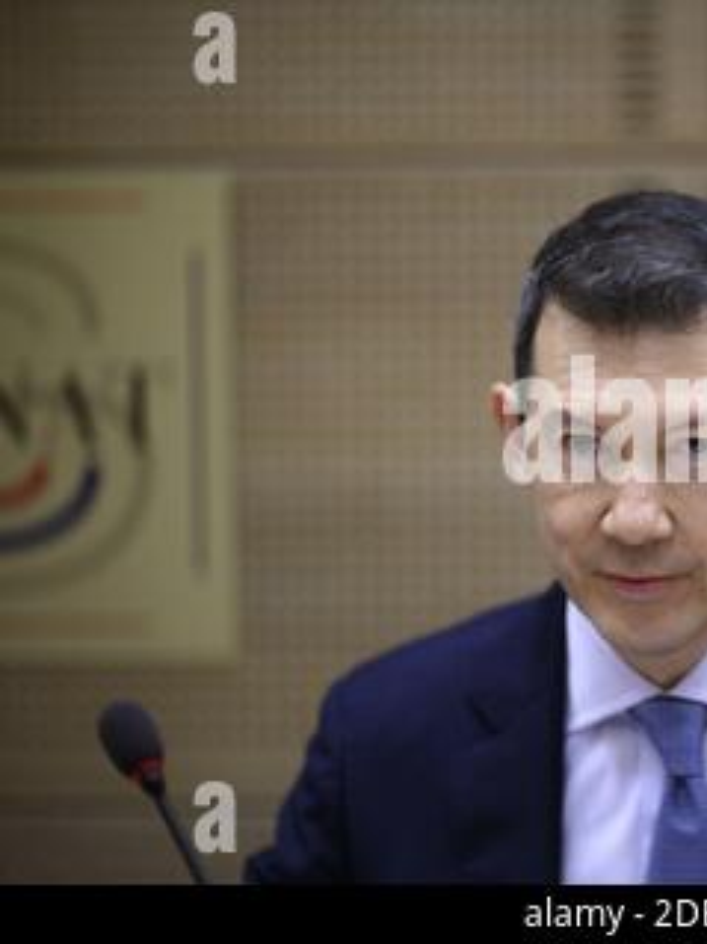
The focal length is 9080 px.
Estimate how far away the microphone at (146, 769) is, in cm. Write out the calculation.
Edges: (112, 701), (204, 884)
Real span parallel to the image plane ~ 10.4 cm
Apparent span = sqrt((204 - 112)**2 + (884 - 701)**2) = 205 px
Depth = focal length * real span / apparent span = 9080 * 10.4 / 205 = 460.6 cm
